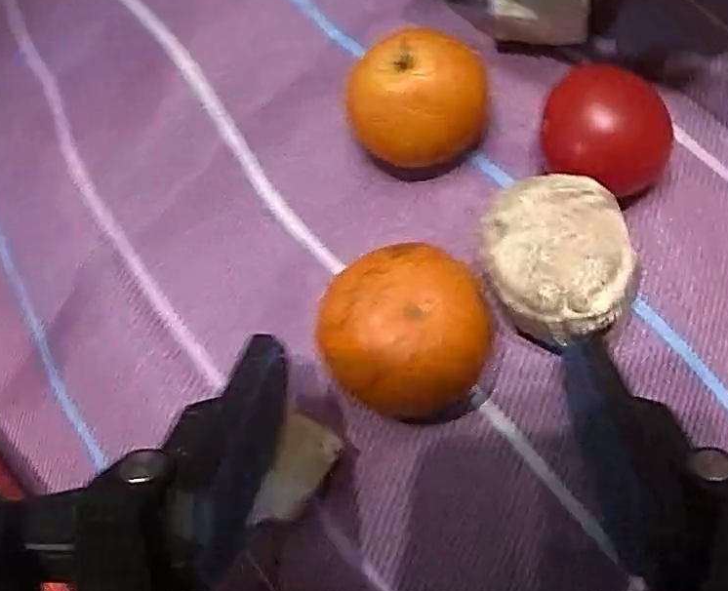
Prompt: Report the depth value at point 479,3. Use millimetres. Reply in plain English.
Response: Relative to the camera, point 479,3 sits at a depth of 159 millimetres.

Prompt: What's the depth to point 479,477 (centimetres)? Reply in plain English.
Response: Point 479,477 lies at roughly 12.8 centimetres from the camera.

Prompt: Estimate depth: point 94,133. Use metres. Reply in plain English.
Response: From the lens, point 94,133 is about 0.173 metres away.

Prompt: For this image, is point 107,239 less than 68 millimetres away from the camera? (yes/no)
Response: No

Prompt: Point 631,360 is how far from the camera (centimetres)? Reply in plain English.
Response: In this image, the depth of point 631,360 is roughly 12.7 centimetres.

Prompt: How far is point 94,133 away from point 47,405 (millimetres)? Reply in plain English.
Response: In the real scene, point 94,133 and point 47,405 are separated by 85 millimetres, point to point.

